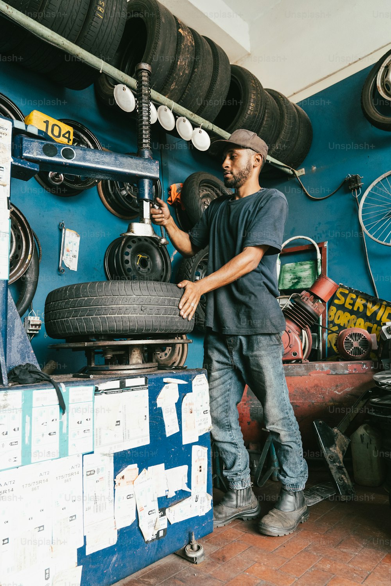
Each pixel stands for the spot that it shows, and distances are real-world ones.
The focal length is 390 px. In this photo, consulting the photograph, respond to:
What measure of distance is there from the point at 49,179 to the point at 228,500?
7.36ft

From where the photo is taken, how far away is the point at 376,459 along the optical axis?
220 centimetres

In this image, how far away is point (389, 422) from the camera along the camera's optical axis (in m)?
1.49

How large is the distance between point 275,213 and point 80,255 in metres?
1.70

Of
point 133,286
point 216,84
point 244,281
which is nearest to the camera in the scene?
point 133,286

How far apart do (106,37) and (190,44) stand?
2.39ft

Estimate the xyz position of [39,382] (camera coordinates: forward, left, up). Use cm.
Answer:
(108, 44, -25)

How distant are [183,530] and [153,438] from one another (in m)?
0.38

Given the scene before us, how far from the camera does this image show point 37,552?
100 cm

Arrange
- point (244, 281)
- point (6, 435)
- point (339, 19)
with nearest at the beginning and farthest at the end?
point (6, 435)
point (244, 281)
point (339, 19)

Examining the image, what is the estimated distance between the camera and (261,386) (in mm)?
1683

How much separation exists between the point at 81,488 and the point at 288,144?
3533mm

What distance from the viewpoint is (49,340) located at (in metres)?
2.65

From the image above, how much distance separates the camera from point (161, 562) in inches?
54.7

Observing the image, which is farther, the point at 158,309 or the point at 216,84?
the point at 216,84

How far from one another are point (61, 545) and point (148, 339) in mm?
657

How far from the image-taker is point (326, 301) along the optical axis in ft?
10.6

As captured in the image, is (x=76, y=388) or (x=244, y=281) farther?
(x=244, y=281)

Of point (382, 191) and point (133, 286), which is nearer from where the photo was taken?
point (133, 286)

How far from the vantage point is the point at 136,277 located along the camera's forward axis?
2.97m

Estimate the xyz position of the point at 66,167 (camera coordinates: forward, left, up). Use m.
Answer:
(1.34, 0.45, 0.44)

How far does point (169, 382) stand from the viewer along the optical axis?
1.35m

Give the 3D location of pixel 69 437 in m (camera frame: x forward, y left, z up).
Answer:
(1.09, 0.36, -0.41)
